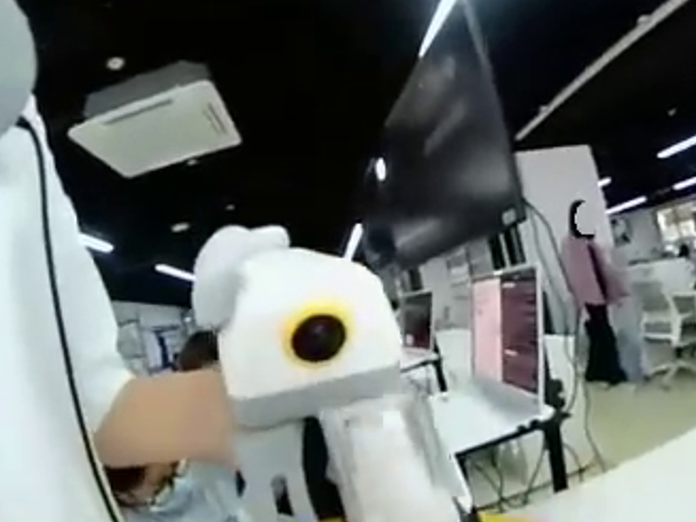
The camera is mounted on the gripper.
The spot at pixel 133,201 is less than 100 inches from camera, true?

no

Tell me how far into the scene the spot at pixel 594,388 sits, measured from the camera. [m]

approximately 3.140 metres

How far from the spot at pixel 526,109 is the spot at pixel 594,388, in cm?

approximately 263.2 centimetres

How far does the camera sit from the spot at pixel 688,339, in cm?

approximately 252.2 centimetres

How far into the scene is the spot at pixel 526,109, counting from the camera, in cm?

approximately 384.8 centimetres

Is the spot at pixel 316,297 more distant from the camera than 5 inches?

yes

